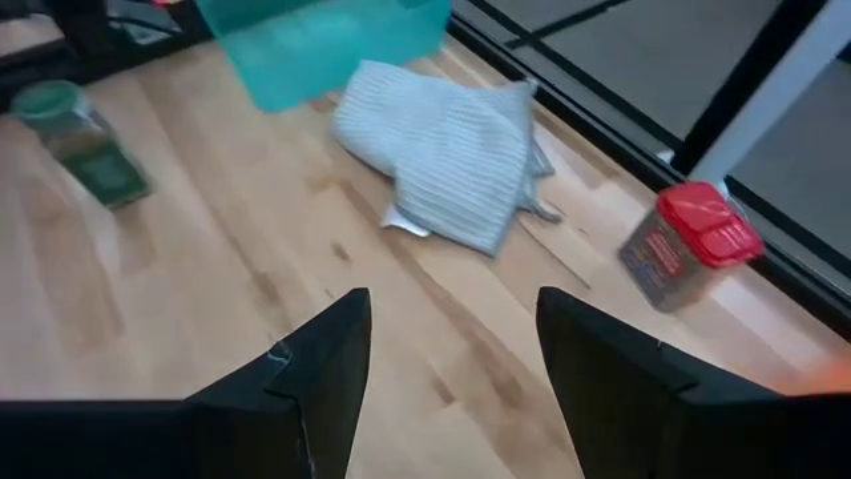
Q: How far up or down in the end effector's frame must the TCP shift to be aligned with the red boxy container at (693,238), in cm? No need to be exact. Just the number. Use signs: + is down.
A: 5
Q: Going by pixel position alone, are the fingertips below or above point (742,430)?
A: above
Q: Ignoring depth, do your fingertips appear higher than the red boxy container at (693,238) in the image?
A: no
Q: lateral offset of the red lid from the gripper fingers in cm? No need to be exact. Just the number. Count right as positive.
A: 19
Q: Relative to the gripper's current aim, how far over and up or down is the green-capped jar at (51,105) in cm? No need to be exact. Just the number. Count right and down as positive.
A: -29, -4
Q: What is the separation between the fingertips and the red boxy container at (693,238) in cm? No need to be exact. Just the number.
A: 25
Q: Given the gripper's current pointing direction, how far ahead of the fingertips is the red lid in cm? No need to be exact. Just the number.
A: 17
